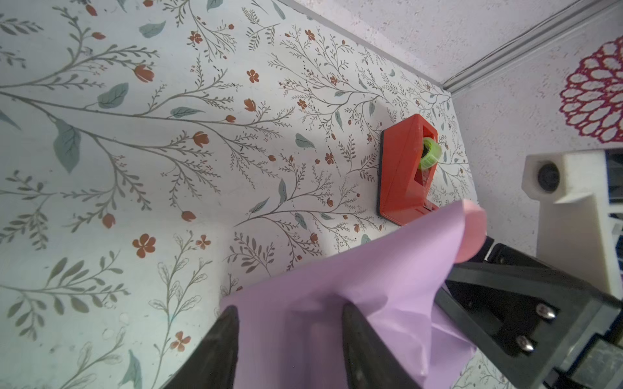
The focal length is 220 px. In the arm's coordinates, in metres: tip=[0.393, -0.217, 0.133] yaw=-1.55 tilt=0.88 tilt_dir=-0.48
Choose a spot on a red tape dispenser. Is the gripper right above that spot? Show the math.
Red tape dispenser: pixel (404, 175)
Where the gripper would land: (219, 287)
Offset right in the image ≈ 0.246 m
Offset up in the image ≈ 0.132 m
Image right, in the arm's axes = (cos(yaw), sin(yaw)) = (cos(-1.55), sin(-1.55)) = (0.021, -1.000)
Image up, in the arm's axes = (-sin(yaw), cos(yaw)) = (1.000, 0.021)
Move = offset right × image right + offset up × image up = 0.246 × (0.021, -1.000) + 0.132 × (1.000, 0.021) = (0.137, -0.243) m
Target = tip + move = (0.393, -0.217) + (0.137, -0.243) = (0.530, -0.460) m
Length of the move = √(0.137² + (-0.243)²) = 0.279 m
Lined up (within 0.02 m)? 0.279 ≥ 0.02, so no
